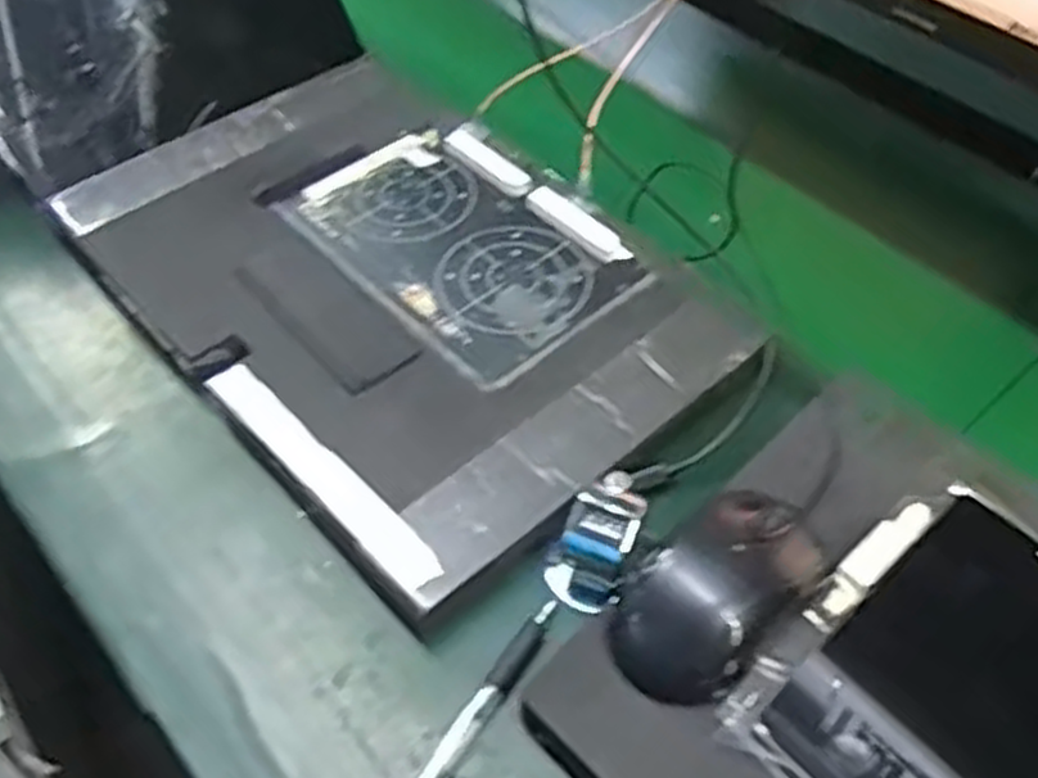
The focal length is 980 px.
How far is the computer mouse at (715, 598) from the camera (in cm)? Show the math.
Edges: (630, 683), (801, 512)
Real size ~ 10.8 cm
Apparent size = sqrt((801 - 630)**2 + (683 - 512)**2) = 242 px
Distance from the camera = focal length * real size / apparent size = 980 * 10.8 / 242 = 43.7 cm
